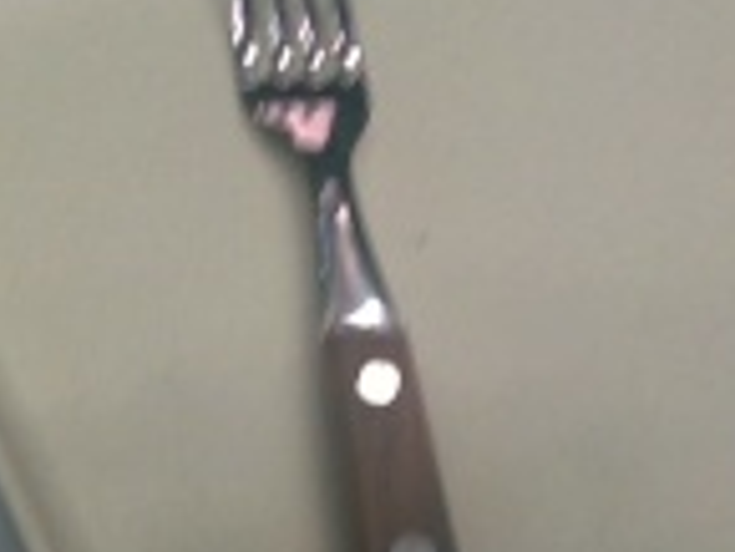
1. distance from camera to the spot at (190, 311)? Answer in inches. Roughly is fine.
Depth: 7 inches.
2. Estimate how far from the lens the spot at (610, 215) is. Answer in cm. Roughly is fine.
It's 20 centimeters away.
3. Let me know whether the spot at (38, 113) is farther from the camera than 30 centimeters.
Nope.
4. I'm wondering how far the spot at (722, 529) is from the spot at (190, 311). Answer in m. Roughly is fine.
Around 0.09 meters.
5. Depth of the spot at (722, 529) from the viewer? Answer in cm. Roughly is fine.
Depth: 17 centimeters.
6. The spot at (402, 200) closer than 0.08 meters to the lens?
Nope.
